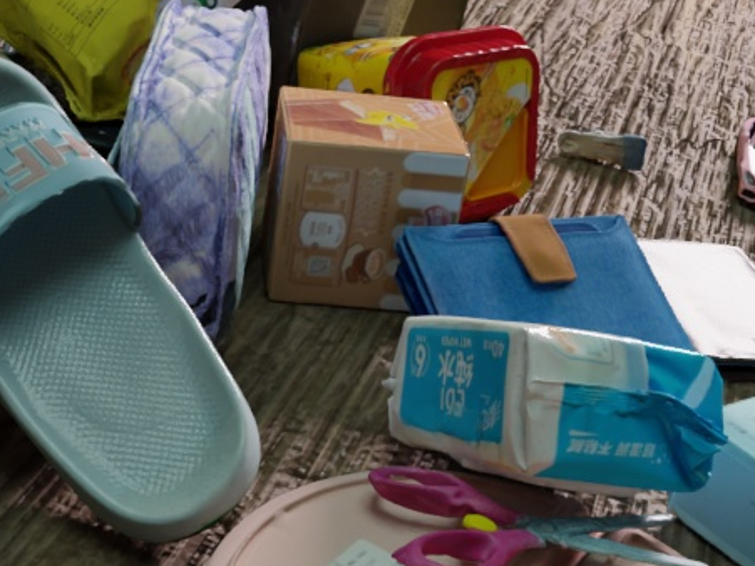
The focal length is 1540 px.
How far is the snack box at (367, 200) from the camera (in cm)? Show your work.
Edge pixels: (367, 94), (367, 309)
True size ≈ 11.5 cm
Size in the image = 309 - 94 = 215 px
Distance = focal length × true size / size in the image = 1540 × 11.5 / 215 = 82.4 cm
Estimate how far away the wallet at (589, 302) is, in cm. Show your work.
Edge pixels: (397, 277), (677, 315)
True size ≈ 14.0 cm
Size in the image = √((677 - 397)² + (315 - 277)²) = 283 px
Distance = focal length × true size / size in the image = 1540 × 14.0 / 283 = 76.2 cm
